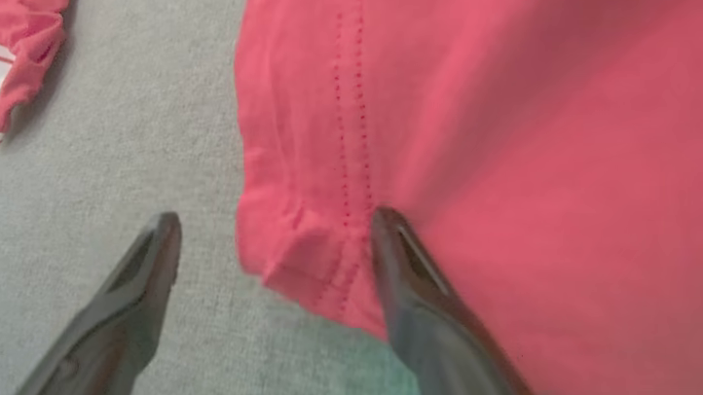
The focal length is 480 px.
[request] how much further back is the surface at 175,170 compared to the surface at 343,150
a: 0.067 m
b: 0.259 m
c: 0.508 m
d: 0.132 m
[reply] a
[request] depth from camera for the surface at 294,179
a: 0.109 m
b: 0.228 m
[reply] a
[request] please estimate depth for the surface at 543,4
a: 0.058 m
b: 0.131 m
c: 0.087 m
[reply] c
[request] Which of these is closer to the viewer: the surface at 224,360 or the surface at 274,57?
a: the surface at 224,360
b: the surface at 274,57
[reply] b
